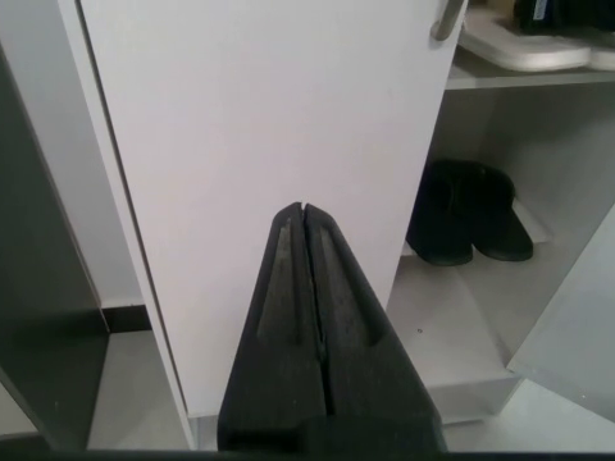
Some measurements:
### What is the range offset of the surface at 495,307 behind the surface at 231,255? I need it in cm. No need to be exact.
about 27 cm

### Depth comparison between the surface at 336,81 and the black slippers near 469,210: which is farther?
the black slippers near 469,210

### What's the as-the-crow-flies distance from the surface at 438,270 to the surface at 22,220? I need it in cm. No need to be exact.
about 63 cm

